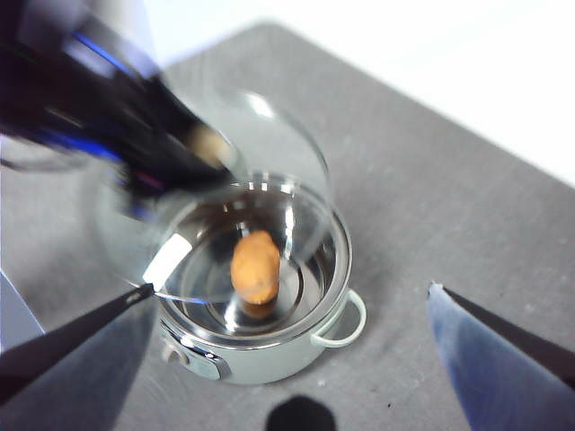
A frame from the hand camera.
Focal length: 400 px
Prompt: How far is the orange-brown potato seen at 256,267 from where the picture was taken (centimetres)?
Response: 49.1 cm

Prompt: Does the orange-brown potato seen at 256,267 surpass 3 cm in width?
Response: Yes

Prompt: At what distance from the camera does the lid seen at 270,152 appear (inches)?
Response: 29.9 in

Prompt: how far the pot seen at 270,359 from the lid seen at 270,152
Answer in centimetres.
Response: 42.7 cm

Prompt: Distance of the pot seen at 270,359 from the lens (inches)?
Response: 16.9 in

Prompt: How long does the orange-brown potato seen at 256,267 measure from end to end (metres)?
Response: 0.091 m

